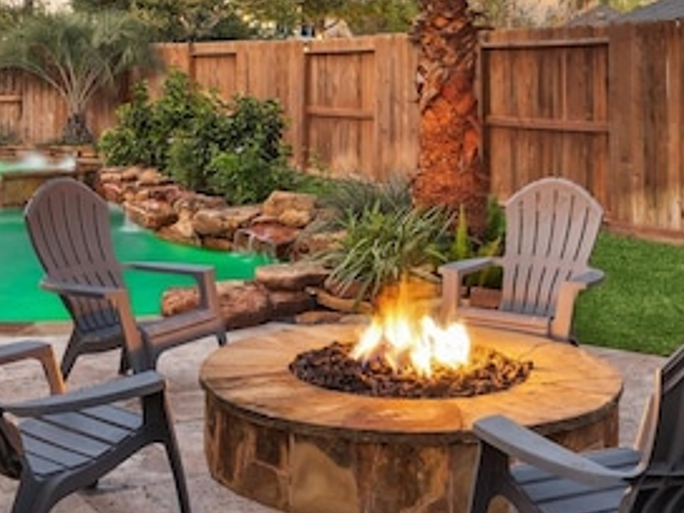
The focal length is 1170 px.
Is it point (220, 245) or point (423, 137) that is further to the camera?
point (220, 245)

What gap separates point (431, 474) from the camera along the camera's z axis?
11.9 ft

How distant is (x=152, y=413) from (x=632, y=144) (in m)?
6.94

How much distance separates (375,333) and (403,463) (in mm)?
912

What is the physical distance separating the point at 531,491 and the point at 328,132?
440 inches

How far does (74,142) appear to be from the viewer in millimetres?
17732

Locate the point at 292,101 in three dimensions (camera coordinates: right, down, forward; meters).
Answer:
(-0.60, -1.90, 14.55)

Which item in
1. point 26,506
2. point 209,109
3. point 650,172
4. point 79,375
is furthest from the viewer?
point 209,109

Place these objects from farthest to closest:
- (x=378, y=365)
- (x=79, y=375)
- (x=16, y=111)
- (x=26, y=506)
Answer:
(x=16, y=111), (x=79, y=375), (x=378, y=365), (x=26, y=506)

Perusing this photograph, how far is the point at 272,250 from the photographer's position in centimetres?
983

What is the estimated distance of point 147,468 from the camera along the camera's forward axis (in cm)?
432

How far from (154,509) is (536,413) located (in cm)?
131

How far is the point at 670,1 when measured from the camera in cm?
1849

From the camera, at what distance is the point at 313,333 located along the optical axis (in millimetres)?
4935

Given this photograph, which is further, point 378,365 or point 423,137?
point 423,137

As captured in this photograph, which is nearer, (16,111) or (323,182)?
(323,182)

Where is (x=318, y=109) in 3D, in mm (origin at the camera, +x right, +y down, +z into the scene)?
(-280, -1752, 14094)

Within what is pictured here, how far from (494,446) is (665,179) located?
6916mm

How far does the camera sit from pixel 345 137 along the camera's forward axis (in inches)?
540

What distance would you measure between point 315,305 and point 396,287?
80 centimetres

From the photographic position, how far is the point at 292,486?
3791 mm

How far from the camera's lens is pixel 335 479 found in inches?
145

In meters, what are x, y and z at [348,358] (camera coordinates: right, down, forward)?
(0.02, 0.39, 4.41)
